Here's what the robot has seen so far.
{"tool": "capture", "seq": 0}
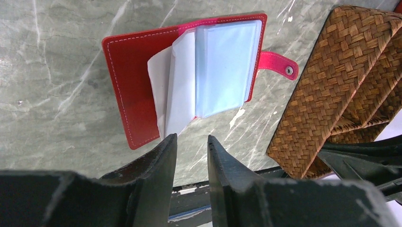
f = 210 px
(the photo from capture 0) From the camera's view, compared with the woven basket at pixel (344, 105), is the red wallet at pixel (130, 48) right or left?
left

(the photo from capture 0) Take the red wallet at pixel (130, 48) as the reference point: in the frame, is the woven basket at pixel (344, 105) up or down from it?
down

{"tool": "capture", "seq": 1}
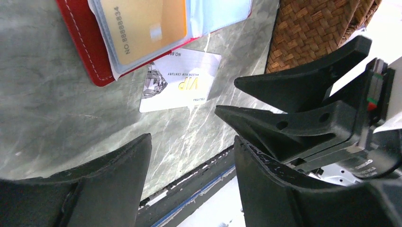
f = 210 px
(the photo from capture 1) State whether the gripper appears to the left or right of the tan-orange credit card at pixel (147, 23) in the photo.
right

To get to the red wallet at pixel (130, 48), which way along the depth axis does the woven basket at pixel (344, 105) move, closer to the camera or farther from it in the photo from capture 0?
closer

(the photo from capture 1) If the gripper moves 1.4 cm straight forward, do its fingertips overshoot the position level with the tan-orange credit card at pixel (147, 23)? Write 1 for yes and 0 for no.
0

